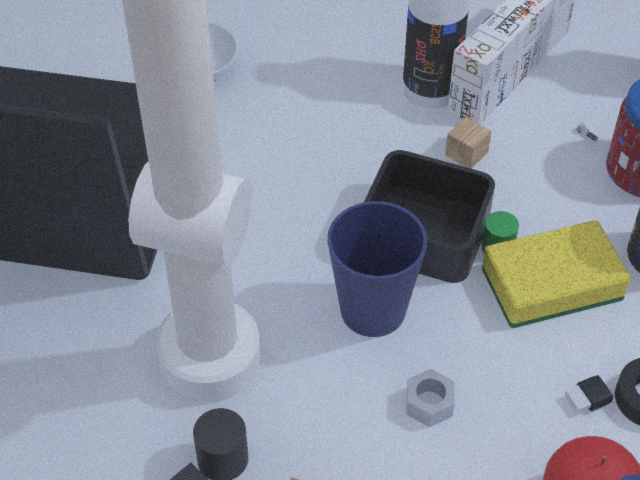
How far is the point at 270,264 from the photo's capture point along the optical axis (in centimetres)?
111.7

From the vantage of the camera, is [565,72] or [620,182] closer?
[620,182]

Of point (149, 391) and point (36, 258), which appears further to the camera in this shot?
point (36, 258)

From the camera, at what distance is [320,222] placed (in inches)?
45.22

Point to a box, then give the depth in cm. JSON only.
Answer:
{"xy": [504, 53], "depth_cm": 118.4}

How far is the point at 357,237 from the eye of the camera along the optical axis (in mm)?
1053

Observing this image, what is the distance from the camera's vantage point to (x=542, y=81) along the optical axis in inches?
49.95

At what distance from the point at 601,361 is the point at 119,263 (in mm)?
429

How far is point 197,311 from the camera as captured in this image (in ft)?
3.130

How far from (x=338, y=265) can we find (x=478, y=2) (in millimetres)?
480

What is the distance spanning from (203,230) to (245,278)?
0.806 feet

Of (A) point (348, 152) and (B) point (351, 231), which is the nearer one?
(B) point (351, 231)

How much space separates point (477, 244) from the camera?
1106mm

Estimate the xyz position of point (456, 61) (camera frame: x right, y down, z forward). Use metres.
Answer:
(0.132, -0.173, 1.184)

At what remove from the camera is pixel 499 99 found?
1238 mm

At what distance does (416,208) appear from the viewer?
115.6 centimetres

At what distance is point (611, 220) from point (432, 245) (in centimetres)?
19.3

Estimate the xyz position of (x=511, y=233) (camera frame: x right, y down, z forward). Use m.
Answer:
(0.172, -0.006, 1.095)
